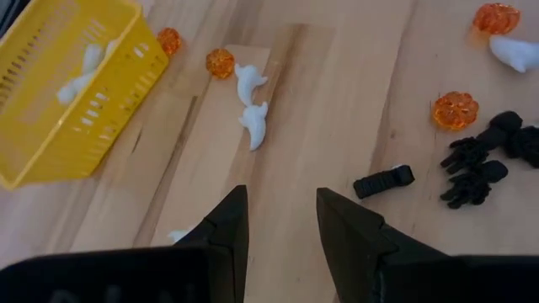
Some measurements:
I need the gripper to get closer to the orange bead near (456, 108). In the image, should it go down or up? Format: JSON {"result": "up"}
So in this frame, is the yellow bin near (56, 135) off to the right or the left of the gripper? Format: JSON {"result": "left"}
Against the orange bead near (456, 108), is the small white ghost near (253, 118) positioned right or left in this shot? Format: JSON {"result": "left"}
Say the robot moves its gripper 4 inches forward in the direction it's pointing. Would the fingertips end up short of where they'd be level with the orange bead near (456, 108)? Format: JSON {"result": false}
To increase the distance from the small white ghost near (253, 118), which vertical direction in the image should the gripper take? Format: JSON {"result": "down"}
